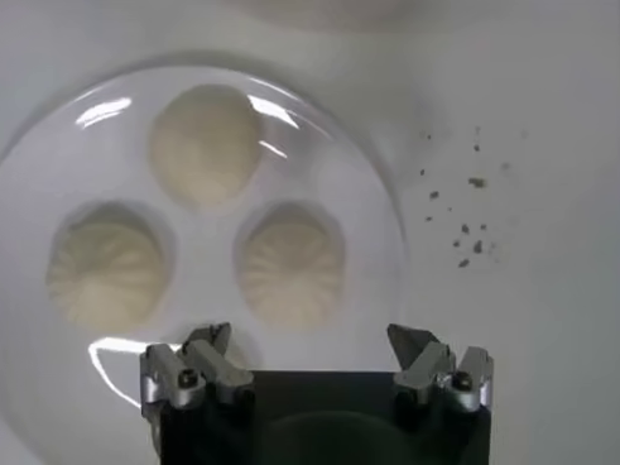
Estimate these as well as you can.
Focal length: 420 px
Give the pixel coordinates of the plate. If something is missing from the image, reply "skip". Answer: <9, 190>
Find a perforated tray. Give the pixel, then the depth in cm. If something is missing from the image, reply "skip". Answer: skip
